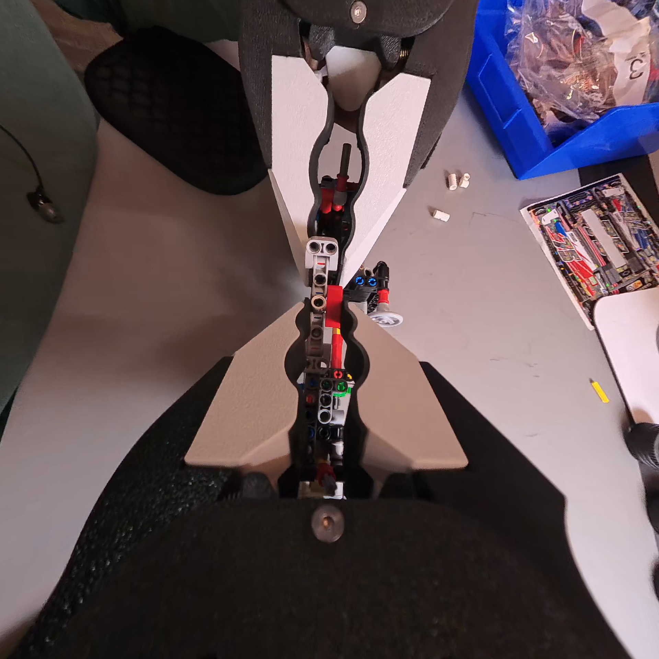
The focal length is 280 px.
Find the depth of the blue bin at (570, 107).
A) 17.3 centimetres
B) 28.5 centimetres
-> B
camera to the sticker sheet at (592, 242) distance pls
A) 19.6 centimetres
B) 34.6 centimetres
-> B
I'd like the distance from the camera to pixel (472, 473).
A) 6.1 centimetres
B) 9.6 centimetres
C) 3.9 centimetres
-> A
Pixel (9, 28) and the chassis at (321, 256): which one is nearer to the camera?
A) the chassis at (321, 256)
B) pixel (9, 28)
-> A
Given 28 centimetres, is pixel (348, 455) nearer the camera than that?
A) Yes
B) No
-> A
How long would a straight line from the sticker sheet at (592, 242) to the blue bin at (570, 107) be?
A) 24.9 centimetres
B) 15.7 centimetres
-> B
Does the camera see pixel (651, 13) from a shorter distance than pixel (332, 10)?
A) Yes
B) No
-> B
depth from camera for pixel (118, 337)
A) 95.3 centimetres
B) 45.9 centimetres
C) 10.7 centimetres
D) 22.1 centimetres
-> D
